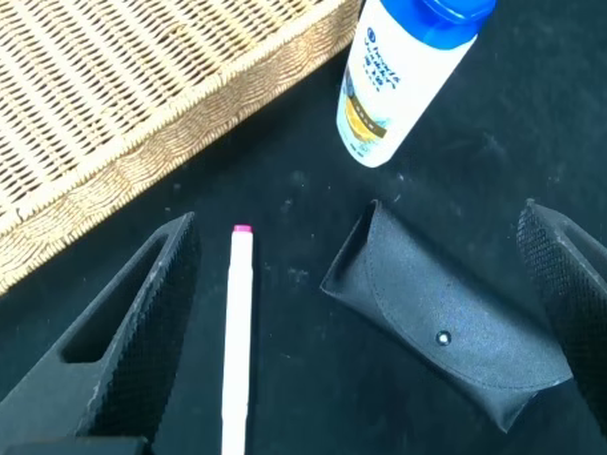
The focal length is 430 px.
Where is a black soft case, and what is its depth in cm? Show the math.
Location: (447, 319)
Edge pixels: (347, 240), (539, 391)
Size in pixels = sqrt((539 - 347)**2 + (391 - 240)**2) = 244 px
Actual size ~ 15.7 cm
Depth = focal length * actual size / size in pixels = 430 * 15.7 / 244 = 27.7 cm
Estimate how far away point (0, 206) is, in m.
0.278
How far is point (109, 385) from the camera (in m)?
0.071
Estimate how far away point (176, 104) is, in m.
0.244
